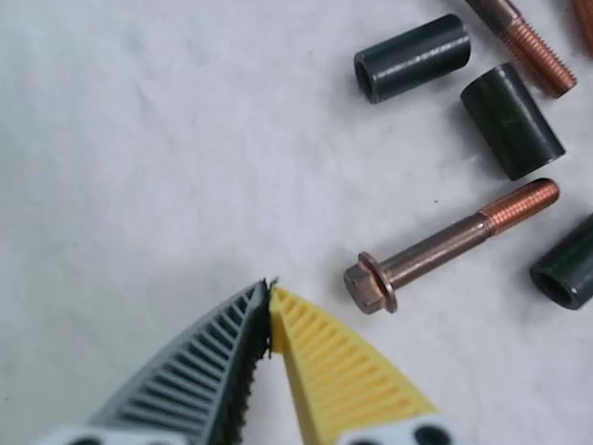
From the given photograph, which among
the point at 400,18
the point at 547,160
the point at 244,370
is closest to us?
the point at 244,370

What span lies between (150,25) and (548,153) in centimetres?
14.8

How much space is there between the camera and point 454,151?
151 mm

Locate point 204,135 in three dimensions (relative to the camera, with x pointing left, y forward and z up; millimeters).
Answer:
(33, 155, 31)

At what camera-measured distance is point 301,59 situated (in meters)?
0.16

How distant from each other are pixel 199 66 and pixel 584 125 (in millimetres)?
140

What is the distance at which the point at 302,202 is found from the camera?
14.9cm

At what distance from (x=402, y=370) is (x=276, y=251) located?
0.184 ft

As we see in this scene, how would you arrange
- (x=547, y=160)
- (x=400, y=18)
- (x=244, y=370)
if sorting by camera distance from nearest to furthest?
(x=244, y=370) → (x=547, y=160) → (x=400, y=18)

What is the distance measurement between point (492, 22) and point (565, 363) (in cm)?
11.7

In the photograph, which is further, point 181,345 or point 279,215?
point 279,215

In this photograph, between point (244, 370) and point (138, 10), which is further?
point (138, 10)

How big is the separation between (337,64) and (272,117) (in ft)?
0.10

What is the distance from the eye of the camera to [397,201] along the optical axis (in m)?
0.15

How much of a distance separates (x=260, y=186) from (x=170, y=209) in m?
0.03

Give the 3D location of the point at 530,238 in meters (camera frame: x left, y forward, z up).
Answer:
(-0.078, 0.144, -0.005)

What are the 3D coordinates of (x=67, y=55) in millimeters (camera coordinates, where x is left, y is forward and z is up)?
(86, 163, 62)

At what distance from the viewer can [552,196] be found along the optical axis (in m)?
0.14

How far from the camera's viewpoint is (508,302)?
141 millimetres

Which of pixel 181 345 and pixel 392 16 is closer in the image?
pixel 181 345

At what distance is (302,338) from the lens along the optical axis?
4.15 inches

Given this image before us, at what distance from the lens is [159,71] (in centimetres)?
16.1

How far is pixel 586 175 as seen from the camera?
148 mm
